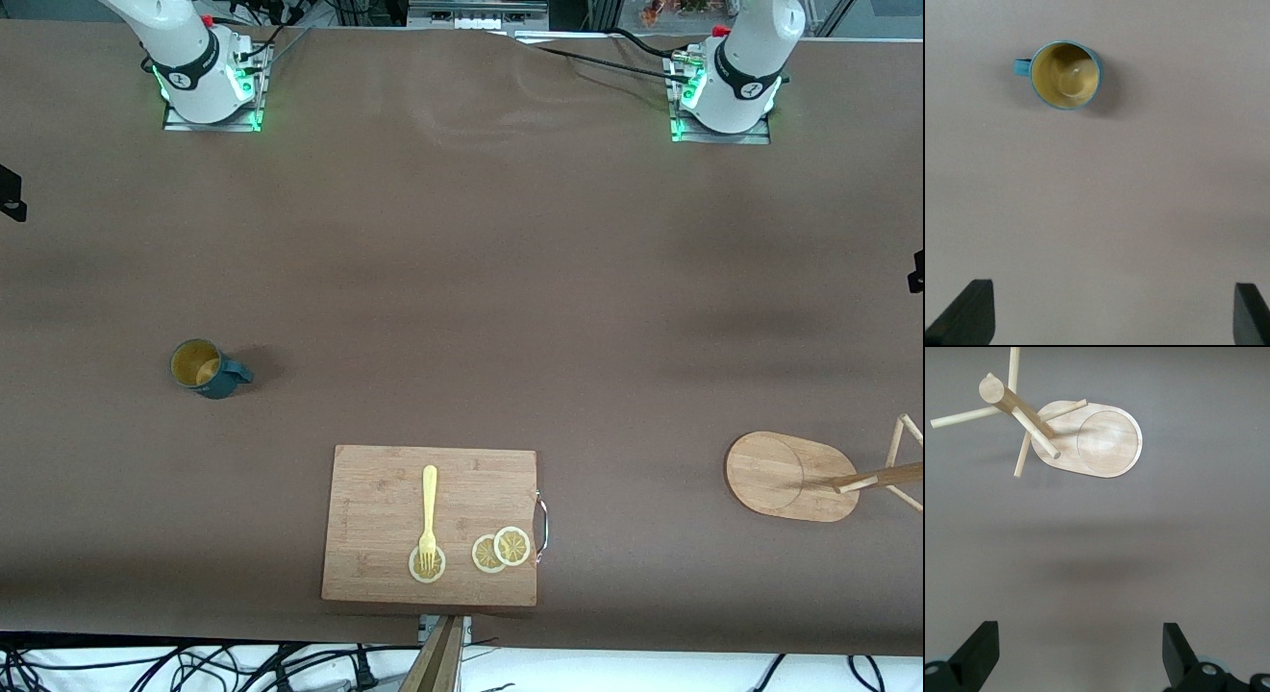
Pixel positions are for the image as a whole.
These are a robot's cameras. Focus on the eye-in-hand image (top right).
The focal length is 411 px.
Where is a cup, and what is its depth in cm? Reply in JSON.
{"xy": [1065, 76], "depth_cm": 57.3}
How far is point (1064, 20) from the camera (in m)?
0.559
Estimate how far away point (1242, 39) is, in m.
0.567
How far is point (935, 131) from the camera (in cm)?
59.1
